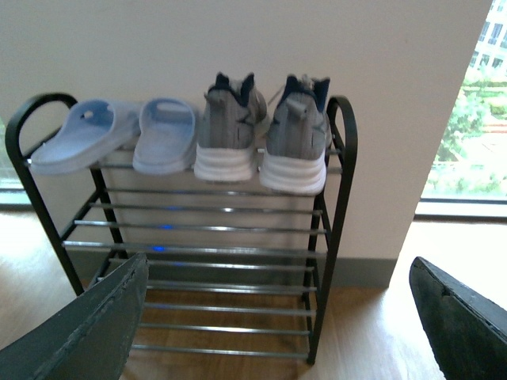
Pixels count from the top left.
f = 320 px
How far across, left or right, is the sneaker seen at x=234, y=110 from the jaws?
3.1 cm to the left
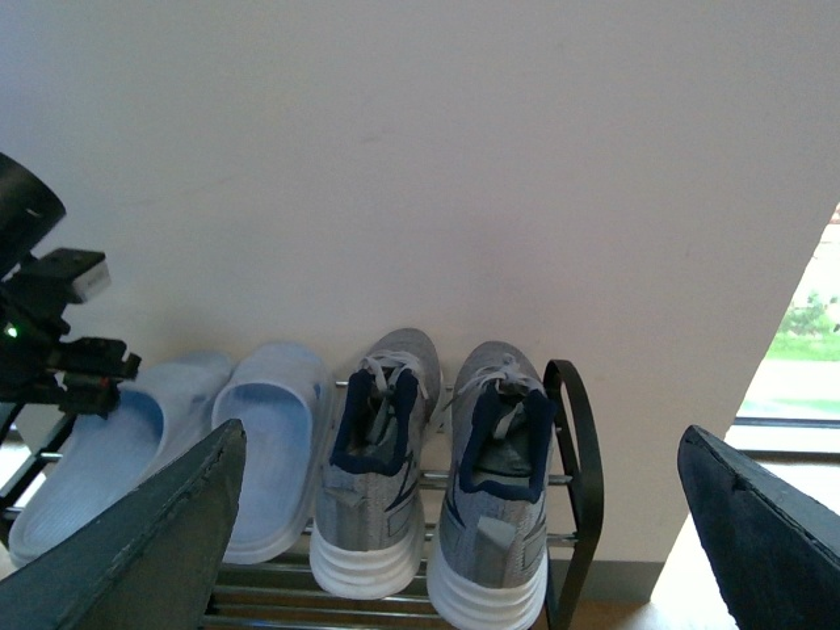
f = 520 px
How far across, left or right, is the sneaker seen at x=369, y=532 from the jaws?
4.3 cm to the left
